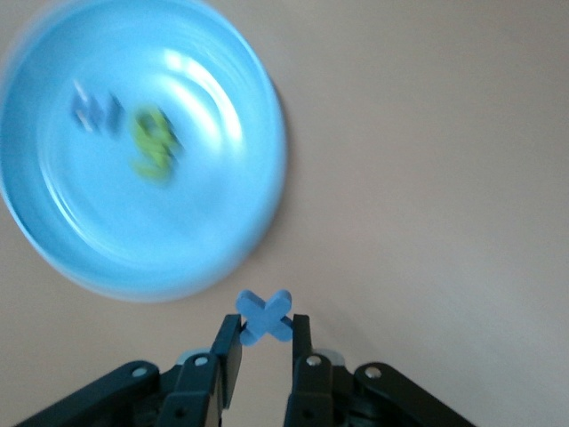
the spot at pixel [522, 262] observed depth: 227 mm
the spot at pixel [5, 242] range from camera: 266 mm
depth at the spot at pixel [323, 60]: 230 mm
